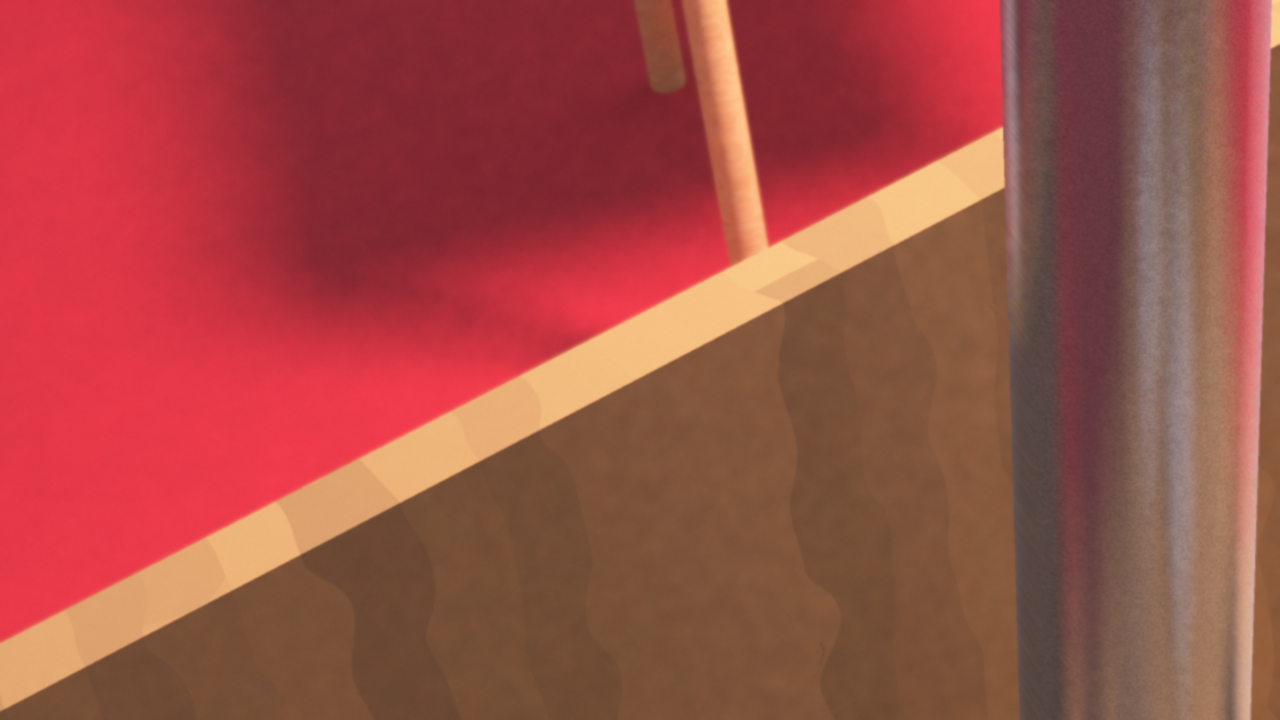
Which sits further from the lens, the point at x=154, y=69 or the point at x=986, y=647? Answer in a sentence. In this photo, of the point at x=986, y=647 and the point at x=154, y=69, the more distant one is the point at x=154, y=69.
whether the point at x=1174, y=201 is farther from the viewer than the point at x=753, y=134 no
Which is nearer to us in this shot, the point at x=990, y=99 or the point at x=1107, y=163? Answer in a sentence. Between the point at x=990, y=99 and the point at x=1107, y=163, the one closer to the camera is the point at x=1107, y=163.
